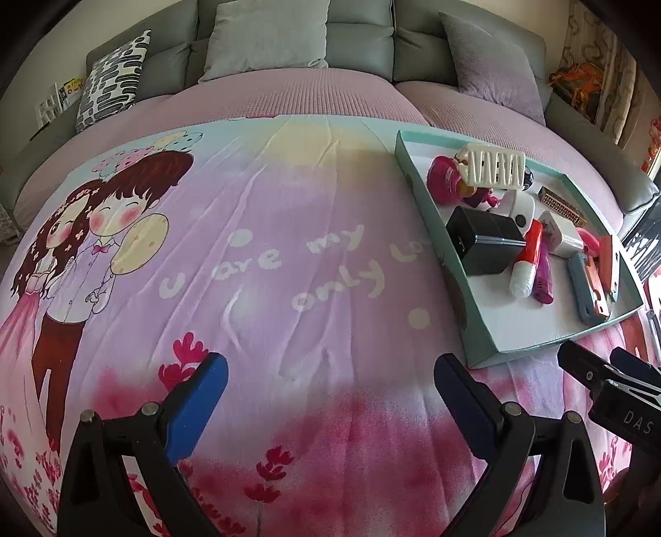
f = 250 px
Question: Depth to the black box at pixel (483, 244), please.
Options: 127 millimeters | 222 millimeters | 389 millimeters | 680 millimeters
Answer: 127 millimeters

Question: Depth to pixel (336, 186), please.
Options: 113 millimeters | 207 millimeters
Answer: 207 millimeters

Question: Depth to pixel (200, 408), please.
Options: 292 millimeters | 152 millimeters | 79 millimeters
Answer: 79 millimeters

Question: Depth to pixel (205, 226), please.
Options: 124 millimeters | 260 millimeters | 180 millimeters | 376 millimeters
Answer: 180 millimeters

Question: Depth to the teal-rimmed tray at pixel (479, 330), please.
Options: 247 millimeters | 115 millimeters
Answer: 115 millimeters

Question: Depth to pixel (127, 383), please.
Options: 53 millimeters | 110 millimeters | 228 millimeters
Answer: 110 millimeters

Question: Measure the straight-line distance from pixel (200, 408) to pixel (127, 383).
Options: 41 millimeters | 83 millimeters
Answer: 83 millimeters

